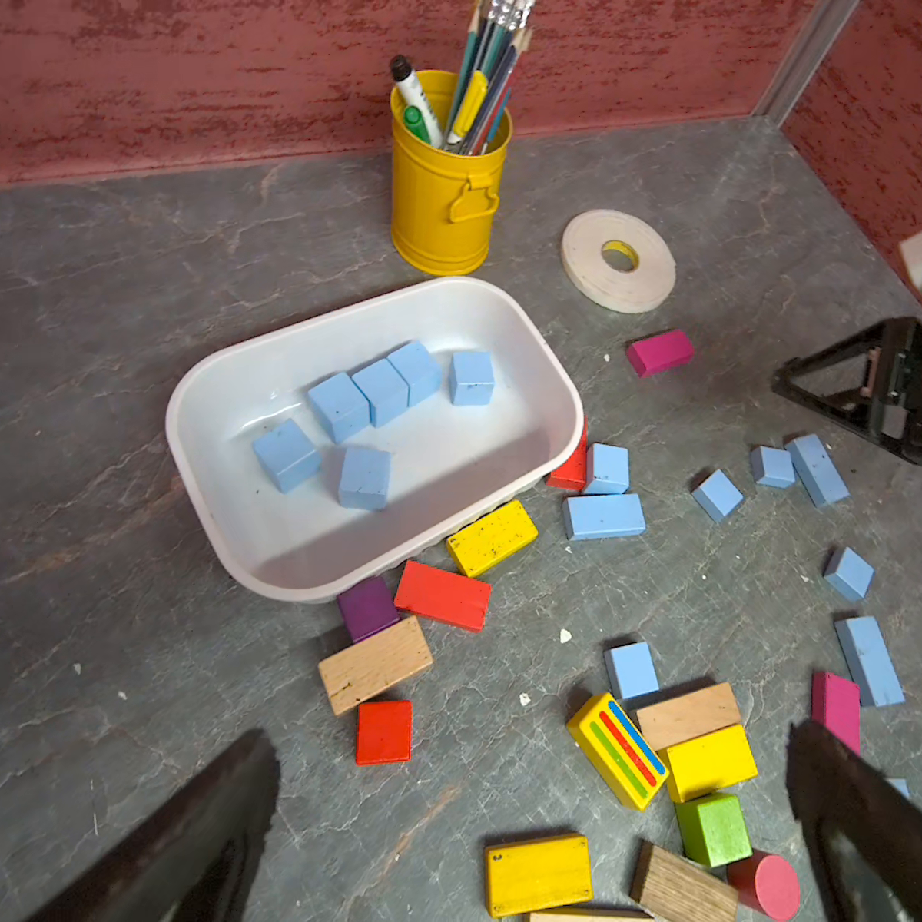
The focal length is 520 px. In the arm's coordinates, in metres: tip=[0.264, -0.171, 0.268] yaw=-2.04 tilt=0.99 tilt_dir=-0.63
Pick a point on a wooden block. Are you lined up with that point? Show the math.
Wooden block: pixel (382, 661)
Going straight down, the gripper lands at: (432, 755)
Gap right in the image ~ -0.034 m
Gap up in the image ~ 0.045 m
Image right, in the arm's axes = (cos(yaw), sin(yaw)) = (cos(-2.04), sin(-2.04)) = (-0.452, -0.892)
Image up, in the arm's axes = (-sin(yaw), cos(yaw)) = (0.892, -0.452)
Move = gap right * image right + gap up * image up = -0.034 * (-0.452, -0.892) + 0.045 * (0.892, -0.452) = (0.056, 0.010) m
New position = tip + move = (0.264, -0.171) + (0.056, 0.010) = (0.320, -0.161) m
Distance to move = sqrt(0.056**2 + 0.010**2) = 0.057 m
Lined up (within 0.02 m)? 0.057 >= 0.02, so no
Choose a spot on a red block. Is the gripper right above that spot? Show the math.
Red block: pixel (443, 597)
Going straight down, the gripper lands at: (432, 755)
Gap right in the image ~ -0.001 m
Gap up in the image ~ 0.086 m
Image right, in the arm's axes = (cos(yaw), sin(yaw)) = (cos(-2.04), sin(-2.04)) = (-0.452, -0.892)
Image up, in the arm's axes = (-sin(yaw), cos(yaw)) = (0.892, -0.452)
Move = gap right * image right + gap up * image up = -0.001 * (-0.452, -0.892) + 0.086 * (0.892, -0.452) = (0.077, -0.038) m
New position = tip + move = (0.264, -0.171) + (0.077, -0.038) = (0.341, -0.209) m
Distance to move = sqrt(0.077**2 + (-0.038)**2) = 0.086 m
Lined up (within 0.02 m)? 0.086 >= 0.02, so no
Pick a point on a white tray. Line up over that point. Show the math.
White tray: pixel (295, 545)
Going straight down, the gripper lands at: (432, 755)
Gap right in the image ~ -0.101 m
Gap up in the image ~ 0.115 m
Image right, in the arm's axes = (cos(yaw), sin(yaw)) = (cos(-2.04), sin(-2.04)) = (-0.452, -0.892)
Image up, in the arm's axes = (-sin(yaw), cos(yaw)) = (0.892, -0.452)
Move = gap right * image right + gap up * image up = -0.101 * (-0.452, -0.892) + 0.115 * (0.892, -0.452) = (0.148, 0.038) m
New position = tip + move = (0.264, -0.171) + (0.148, 0.038) = (0.412, -0.133) m
Distance to move = sqrt(0.148**2 + 0.038**2) = 0.153 m
Lined up before moving (within 0.02 m)? 0.153 >= 0.02, so no
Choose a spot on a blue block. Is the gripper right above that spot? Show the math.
Blue block: pixel (858, 631)
Going straight down, the gripper lands at: (432, 755)
Gap right in the image ~ 0.324 m
Gap up in the image ~ 0.080 m
Image right, in the arm's axes = (cos(yaw), sin(yaw)) = (cos(-2.04), sin(-2.04)) = (-0.452, -0.892)
Image up, in the arm's axes = (-sin(yaw), cos(yaw)) = (0.892, -0.452)
Move = gap right * image right + gap up * image up = 0.324 * (-0.452, -0.892) + 0.080 * (0.892, -0.452) = (-0.075, -0.325) m
New position = tip + move = (0.264, -0.171) + (-0.075, -0.325) = (0.189, -0.496) m
Distance to move = sqrt((-0.075)**2 + (-0.325)**2) = 0.334 m
Lined up (within 0.02 m)? 0.334 >= 0.02, so no
